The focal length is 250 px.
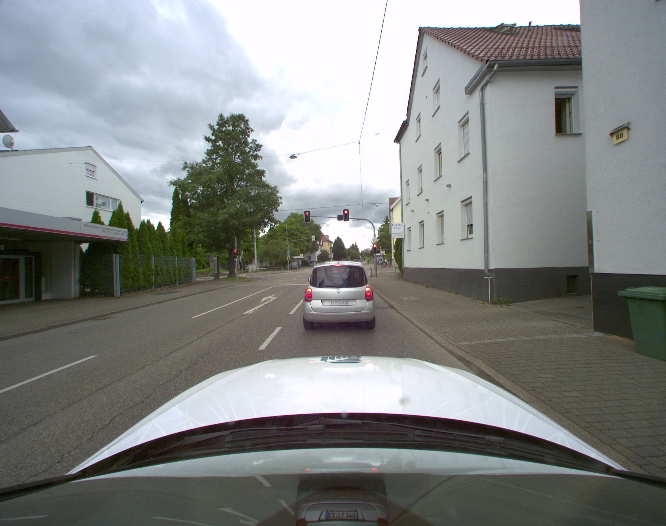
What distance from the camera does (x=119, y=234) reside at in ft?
40.2

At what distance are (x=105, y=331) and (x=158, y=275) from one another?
1089 cm

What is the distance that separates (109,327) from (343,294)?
673cm

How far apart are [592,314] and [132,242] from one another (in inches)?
732

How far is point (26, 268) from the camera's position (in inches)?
454

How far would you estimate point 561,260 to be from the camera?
24.7ft

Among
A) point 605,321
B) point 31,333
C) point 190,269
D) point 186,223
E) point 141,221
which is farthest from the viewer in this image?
point 186,223

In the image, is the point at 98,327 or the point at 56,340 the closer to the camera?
the point at 56,340

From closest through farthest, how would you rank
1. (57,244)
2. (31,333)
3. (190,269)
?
(31,333) → (57,244) → (190,269)

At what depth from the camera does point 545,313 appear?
5.99 m

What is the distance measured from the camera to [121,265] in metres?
13.0

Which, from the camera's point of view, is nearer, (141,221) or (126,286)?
(126,286)

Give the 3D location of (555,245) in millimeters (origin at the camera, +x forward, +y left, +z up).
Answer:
(7570, -6618, 483)

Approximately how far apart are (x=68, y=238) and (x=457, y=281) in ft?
55.7

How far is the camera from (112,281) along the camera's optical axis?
41.9 feet

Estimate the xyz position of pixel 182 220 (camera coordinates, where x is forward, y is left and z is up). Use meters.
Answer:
(25.07, 15.61, 4.08)

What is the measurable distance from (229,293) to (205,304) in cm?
359

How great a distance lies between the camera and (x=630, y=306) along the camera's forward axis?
3.51 metres

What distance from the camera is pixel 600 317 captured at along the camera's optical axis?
4.43m

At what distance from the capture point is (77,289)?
1255 cm

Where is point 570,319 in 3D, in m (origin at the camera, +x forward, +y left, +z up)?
(5.35, -4.98, -1.22)

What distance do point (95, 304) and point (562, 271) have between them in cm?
1722

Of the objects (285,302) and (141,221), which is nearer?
(285,302)
